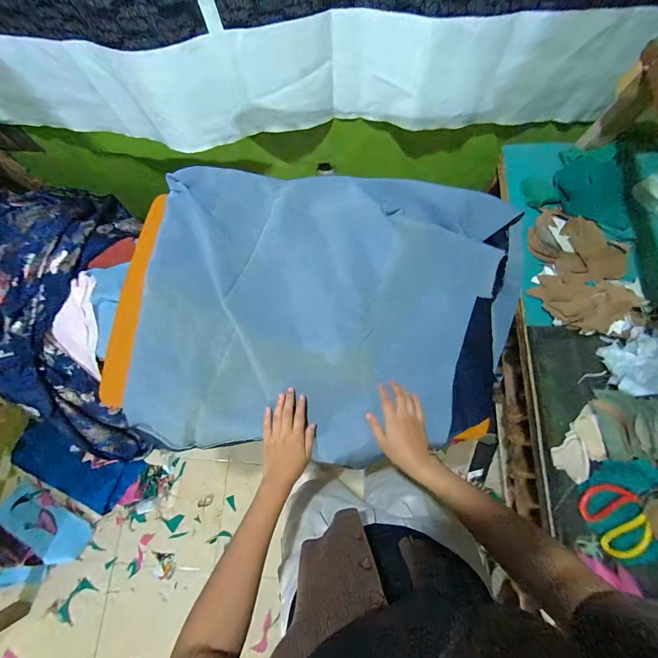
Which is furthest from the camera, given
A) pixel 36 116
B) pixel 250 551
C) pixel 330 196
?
pixel 36 116

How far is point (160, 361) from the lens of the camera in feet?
1.714

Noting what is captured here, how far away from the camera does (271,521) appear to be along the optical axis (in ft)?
1.306

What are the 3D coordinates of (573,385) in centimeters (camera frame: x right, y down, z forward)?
(53.2, 12.4, 61.1)

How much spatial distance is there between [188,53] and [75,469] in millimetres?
1456

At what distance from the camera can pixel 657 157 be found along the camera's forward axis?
0.638m

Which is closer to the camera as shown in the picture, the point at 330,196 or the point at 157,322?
the point at 157,322

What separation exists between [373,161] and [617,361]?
0.822 metres

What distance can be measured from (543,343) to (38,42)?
126.6 cm

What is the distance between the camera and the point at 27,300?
0.707m

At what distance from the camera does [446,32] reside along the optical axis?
576mm

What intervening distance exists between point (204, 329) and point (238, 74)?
0.585 meters

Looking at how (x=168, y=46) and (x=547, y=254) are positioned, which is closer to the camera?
(x=168, y=46)

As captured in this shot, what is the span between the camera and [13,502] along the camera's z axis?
1.113 metres

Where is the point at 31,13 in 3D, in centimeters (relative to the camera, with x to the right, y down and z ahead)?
(-56.1, -59.4, 52.9)

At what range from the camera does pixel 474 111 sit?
0.716m

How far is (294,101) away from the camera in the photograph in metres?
0.709

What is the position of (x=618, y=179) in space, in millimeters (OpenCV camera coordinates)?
(699, -362, 679)

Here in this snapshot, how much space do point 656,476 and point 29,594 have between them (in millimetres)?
1953

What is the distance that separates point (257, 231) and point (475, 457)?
117.8 centimetres

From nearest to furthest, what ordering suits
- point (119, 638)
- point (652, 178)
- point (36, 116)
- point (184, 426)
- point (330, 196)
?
point (184, 426)
point (330, 196)
point (652, 178)
point (36, 116)
point (119, 638)

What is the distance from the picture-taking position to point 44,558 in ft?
3.433

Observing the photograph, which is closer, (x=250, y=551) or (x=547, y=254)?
(x=250, y=551)
